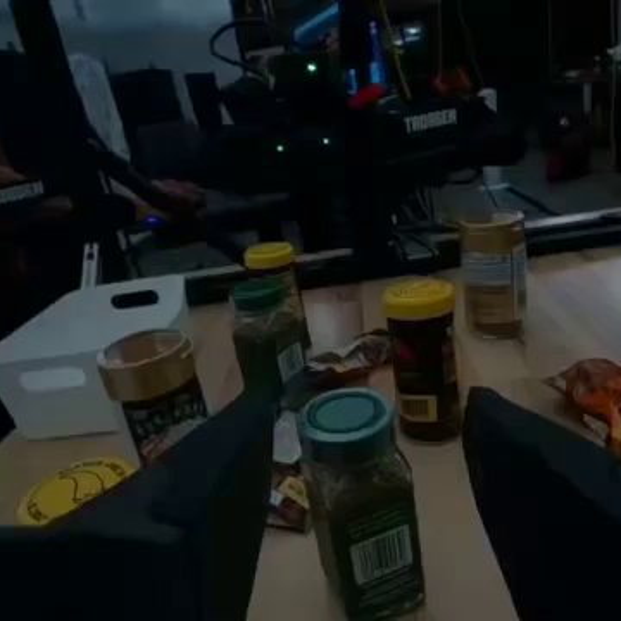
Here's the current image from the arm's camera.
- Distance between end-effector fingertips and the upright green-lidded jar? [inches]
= 5.5
